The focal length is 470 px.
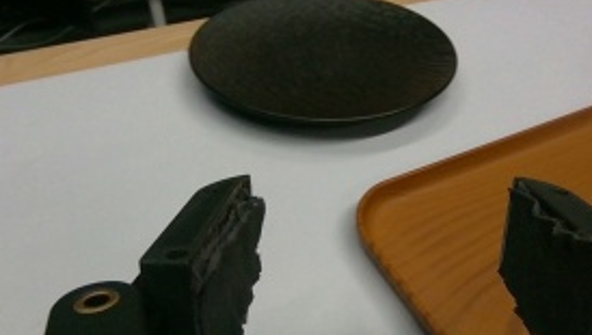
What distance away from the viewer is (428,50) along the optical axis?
38.4 cm

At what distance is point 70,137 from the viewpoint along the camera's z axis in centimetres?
33.2

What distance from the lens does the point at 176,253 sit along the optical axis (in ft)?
0.247

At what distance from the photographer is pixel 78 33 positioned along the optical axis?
5.524ft

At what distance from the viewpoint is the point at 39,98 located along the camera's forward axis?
369 millimetres

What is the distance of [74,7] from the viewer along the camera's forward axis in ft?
5.278

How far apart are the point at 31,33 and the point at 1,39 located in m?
0.094

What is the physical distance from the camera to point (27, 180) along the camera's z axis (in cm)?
30.1

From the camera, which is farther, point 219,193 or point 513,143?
point 513,143

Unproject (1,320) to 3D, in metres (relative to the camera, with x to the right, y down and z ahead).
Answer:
(-0.138, 0.072, 0.227)

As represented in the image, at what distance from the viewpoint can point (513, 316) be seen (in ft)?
0.706

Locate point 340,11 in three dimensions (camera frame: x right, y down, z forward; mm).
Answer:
(42, -143, 440)

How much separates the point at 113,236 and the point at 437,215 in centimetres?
18.2

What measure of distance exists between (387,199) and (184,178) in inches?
4.97

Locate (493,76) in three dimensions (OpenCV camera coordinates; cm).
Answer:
(16.7, -7.7, 38.7)

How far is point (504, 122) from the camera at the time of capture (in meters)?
0.339

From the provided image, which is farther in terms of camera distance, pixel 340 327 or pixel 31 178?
pixel 31 178

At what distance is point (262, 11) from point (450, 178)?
24.2 centimetres

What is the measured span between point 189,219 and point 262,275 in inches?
6.39

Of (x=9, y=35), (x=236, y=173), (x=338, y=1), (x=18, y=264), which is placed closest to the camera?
(x=18, y=264)

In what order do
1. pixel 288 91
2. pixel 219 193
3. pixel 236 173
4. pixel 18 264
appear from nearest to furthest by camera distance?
pixel 219 193 < pixel 18 264 < pixel 236 173 < pixel 288 91

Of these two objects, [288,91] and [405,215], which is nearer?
[405,215]

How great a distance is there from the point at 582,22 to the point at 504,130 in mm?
232
